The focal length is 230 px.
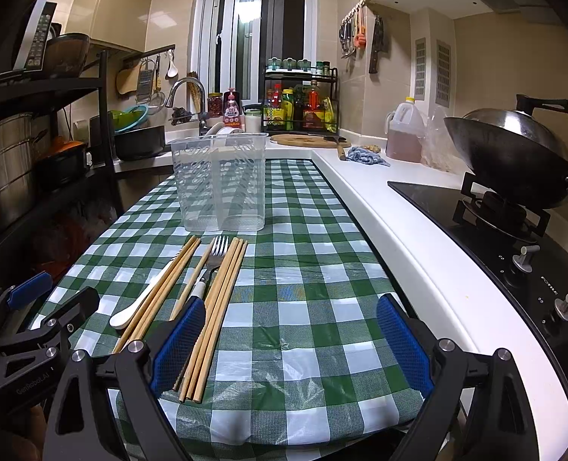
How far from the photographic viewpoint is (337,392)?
14.8cm

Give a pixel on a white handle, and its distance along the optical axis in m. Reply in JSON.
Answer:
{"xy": [199, 288], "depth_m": 0.241}

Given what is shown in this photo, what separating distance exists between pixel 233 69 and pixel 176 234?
1290 mm

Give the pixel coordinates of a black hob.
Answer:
[517, 254]

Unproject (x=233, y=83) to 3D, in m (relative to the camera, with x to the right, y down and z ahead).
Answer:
(-0.320, -0.909, 1.204)

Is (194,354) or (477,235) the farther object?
(477,235)

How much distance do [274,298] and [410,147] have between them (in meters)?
0.759

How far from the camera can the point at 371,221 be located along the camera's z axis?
31.7 centimetres

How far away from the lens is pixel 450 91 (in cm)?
62.0

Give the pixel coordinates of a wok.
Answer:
(517, 152)

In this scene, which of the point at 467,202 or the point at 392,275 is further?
the point at 467,202

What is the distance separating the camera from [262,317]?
221 mm

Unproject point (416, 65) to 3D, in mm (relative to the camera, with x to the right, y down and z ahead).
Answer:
(541, -697, 661)

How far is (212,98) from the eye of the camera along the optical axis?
3.793ft

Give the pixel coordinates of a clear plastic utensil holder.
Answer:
[220,183]

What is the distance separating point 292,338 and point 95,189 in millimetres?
994

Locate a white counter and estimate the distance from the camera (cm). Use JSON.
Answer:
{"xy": [404, 232], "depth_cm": 26.8}

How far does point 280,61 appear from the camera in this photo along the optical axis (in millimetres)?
976

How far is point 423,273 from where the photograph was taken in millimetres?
195

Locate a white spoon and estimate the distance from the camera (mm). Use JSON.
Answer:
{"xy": [123, 317], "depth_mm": 188}

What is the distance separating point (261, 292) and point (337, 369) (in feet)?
0.397

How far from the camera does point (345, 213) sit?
43.5 centimetres

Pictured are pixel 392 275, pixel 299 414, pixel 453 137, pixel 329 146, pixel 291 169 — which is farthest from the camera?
pixel 329 146
